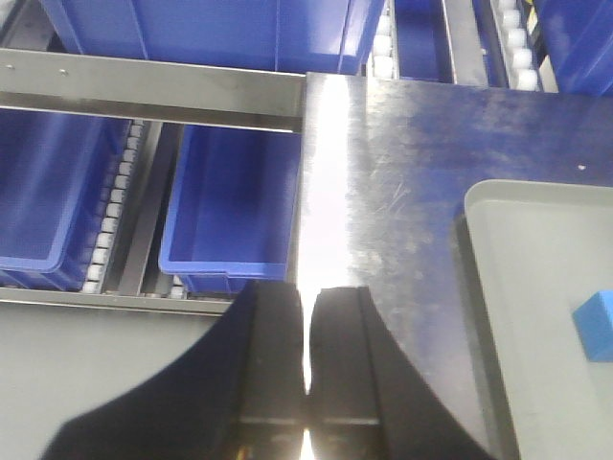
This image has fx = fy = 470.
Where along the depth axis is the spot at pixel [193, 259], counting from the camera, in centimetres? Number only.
92.7
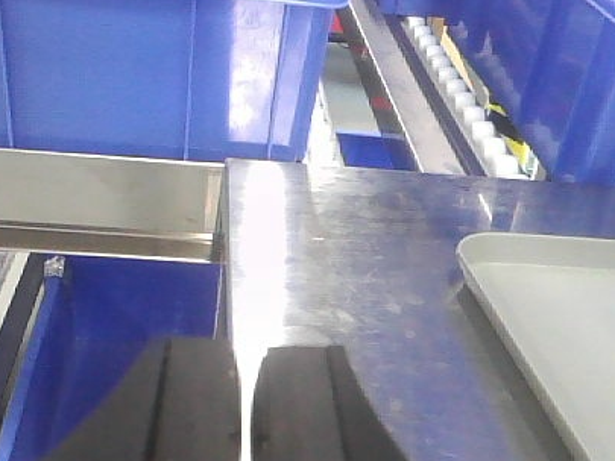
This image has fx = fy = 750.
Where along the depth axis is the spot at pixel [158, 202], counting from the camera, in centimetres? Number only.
59.4
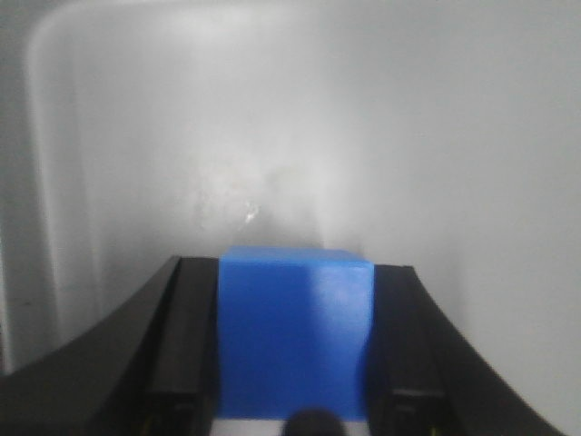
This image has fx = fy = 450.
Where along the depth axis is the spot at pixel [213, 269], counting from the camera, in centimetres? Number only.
10.9
